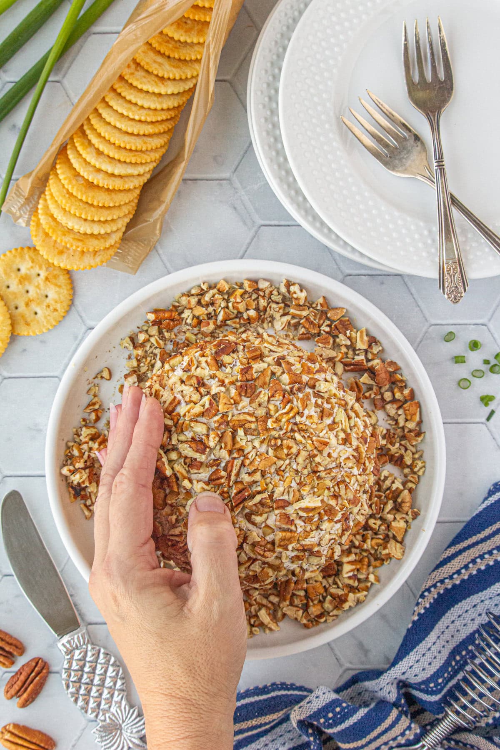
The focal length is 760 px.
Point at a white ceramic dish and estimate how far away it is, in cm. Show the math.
Position in the image: (115, 359)
Endpoints: (76, 356), (438, 509)
Apparent size = sqrt((438 - 76)**2 + (509 - 356)**2) = 393 px
Actual size ~ 24.0 cm
Depth = focal length * actual size / apparent size = 760 * 24.0 / 393 = 46.4 cm
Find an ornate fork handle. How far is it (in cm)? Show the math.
Position in the image: (446, 225)
Endpoints: (432, 116), (455, 303)
Apparent size = sqrt((455 - 432)**2 + (303 - 116)**2) = 188 px
Actual size ~ 10.8 cm
Depth = focal length * actual size / apparent size = 760 * 10.8 / 188 = 43.7 cm
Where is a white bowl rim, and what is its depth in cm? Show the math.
Position in the image: (303, 279)
Endpoints: (111, 312), (423, 552)
Apparent size = sqrt((423 - 111)**2 + (552 - 312)**2) = 394 px
Actual size ~ 23.8 cm
Depth = focal length * actual size / apparent size = 760 * 23.8 / 394 = 45.9 cm
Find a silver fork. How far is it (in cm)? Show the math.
Position in the image: (432, 110)
Endpoints: (427, 20), (456, 301)
Apparent size = sqrt((456 - 427)**2 + (301 - 20)**2) = 282 px
Actual size ~ 16.1 cm
Depth = focal length * actual size / apparent size = 760 * 16.1 / 282 = 43.4 cm
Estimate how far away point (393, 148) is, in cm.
43.7
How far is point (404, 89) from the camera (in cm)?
43.9
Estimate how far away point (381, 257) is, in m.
0.439
